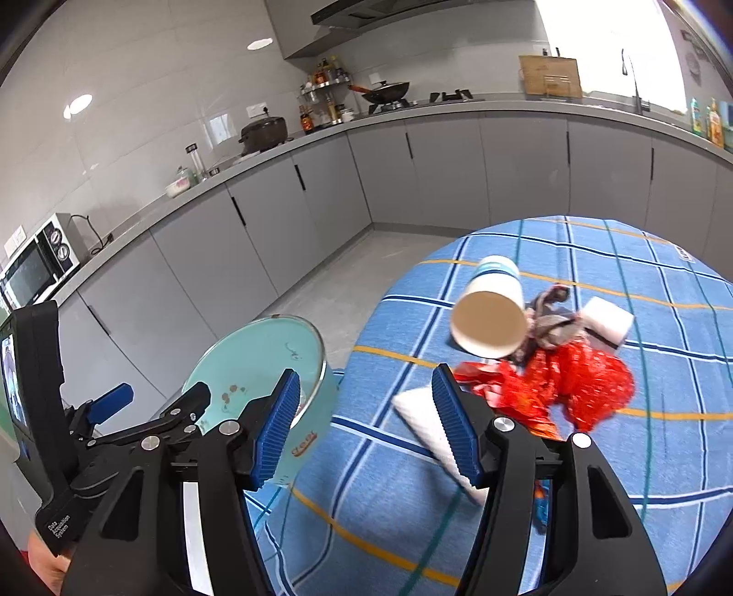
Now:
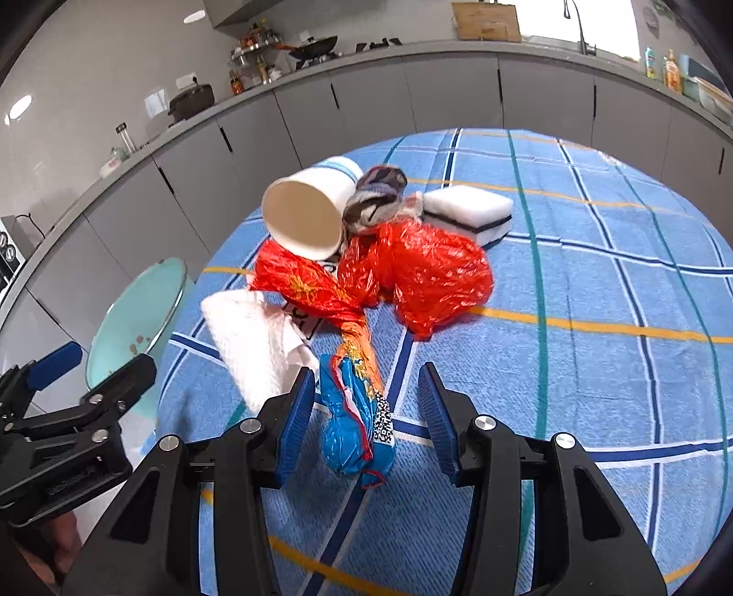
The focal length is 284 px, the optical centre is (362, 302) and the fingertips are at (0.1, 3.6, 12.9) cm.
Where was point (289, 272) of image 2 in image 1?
[518, 390]
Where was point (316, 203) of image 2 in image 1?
[505, 313]
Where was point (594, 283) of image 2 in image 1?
[677, 382]
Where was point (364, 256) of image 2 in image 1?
[546, 367]
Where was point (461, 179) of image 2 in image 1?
[584, 281]
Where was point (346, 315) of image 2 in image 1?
[542, 419]
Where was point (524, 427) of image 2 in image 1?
[638, 486]
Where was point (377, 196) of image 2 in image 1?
[565, 320]
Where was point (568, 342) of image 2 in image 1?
[662, 428]
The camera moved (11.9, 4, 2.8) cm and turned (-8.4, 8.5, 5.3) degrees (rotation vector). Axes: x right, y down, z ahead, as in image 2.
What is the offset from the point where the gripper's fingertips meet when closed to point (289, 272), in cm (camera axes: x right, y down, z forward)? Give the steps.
Match in image 1: (518, 390)
Lens distortion: too large to triangulate
Depth ≈ 14.7 cm
Right of the camera = (x - centre x) * depth / focal length = (289 - 362) * 14.7 / 284 = -3.8 cm
Down from the camera = (y - centre y) * depth / focal length = (272 - 302) * 14.7 / 284 = -1.6 cm
Offset = (right, down, depth) - fingertips = (-3.8, -1.6, 14.7) - (0.1, 3.6, 12.9) = (-3.9, -5.2, 1.8) cm
Between the fingers? no
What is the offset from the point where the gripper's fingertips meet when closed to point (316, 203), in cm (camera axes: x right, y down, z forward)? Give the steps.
Match in image 1: (505, 313)
Lens distortion: too large to triangulate
Depth ≈ 19.2 cm
Right of the camera ≈ -3.3 cm
Down from the camera ≈ -7.0 cm
Offset = (right, down, depth) - fingertips = (-3.3, -7.0, 19.2) - (0.1, 3.6, 12.9) = (-3.4, -10.6, 6.3) cm
Between the fingers? no
